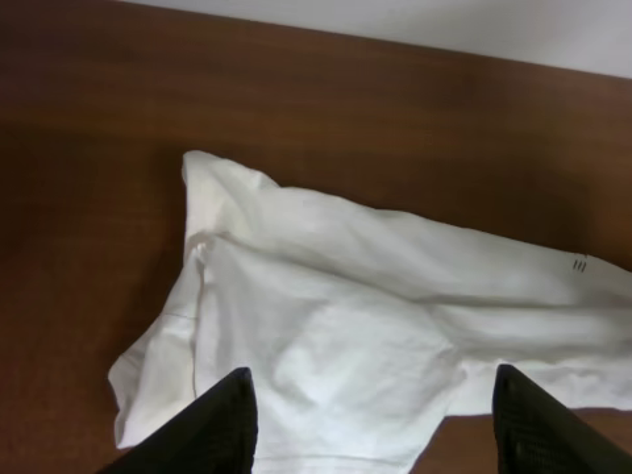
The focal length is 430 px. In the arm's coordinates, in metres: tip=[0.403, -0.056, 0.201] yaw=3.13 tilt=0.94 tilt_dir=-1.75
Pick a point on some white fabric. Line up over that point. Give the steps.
White fabric: at (371, 304)
Going straight down, the gripper lands at: (306, 429)
Error right in the picture ~ 0.039 m
Error up in the picture ~ 0.081 m
Picture right, in the arm's axes = (cos(yaw), sin(yaw)) = (cos(3.13), sin(3.13)) = (-1.000, 0.012)
Picture up, in the arm's axes = (-sin(yaw), cos(yaw)) = (-0.012, -1.000)
Move = error right * picture right + error up * picture up = 0.039 * (-1.000, 0.012) + 0.081 * (-0.012, -1.000) = (-0.040, -0.081) m
Goal = tip + move = (0.403, -0.056) + (-0.040, -0.081) = (0.363, -0.137) m
Length of the move = sqrt((-0.040)**2 + (-0.081)**2) = 0.090 m
Already lined up (within 0.02 m)? 0.090 >= 0.02, so no
